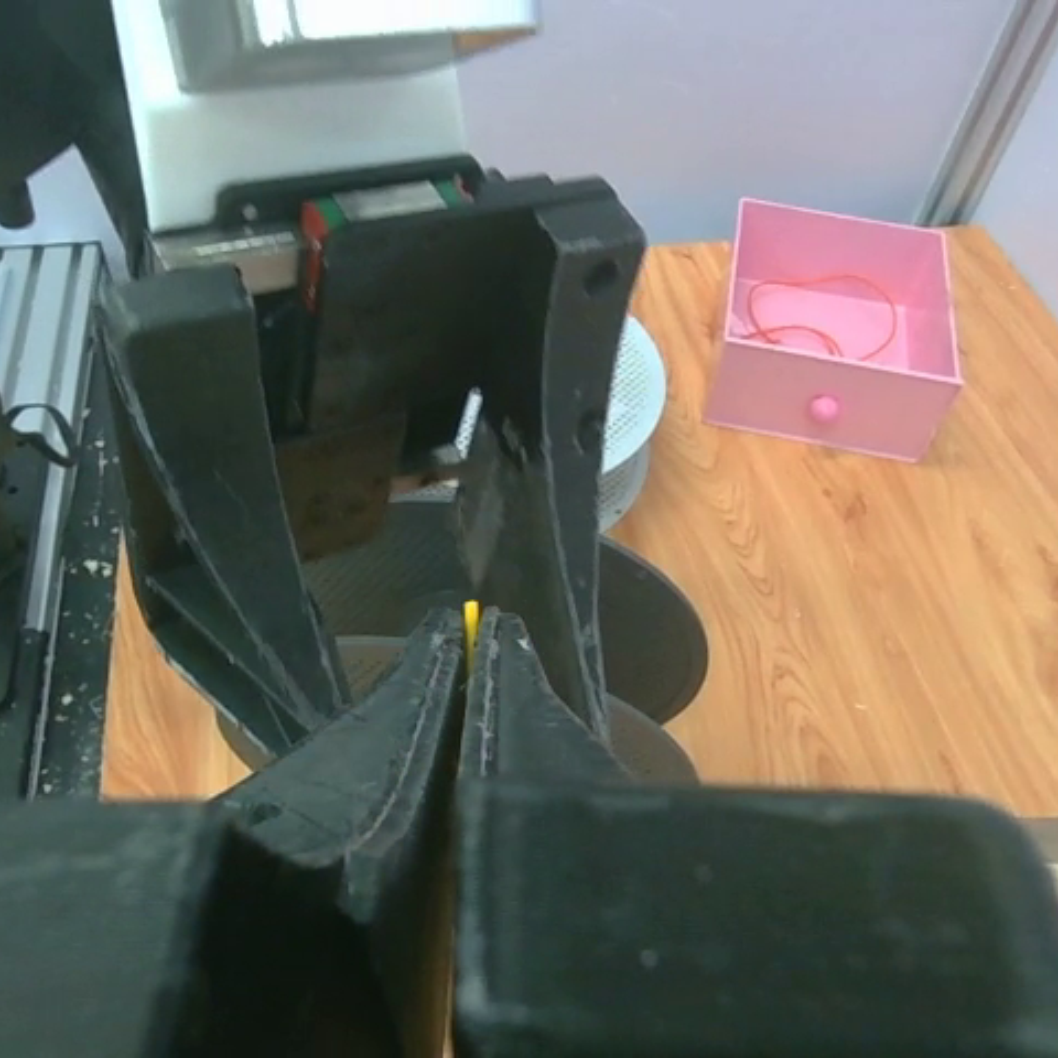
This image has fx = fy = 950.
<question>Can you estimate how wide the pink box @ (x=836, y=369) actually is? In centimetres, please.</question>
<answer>16.5</answer>
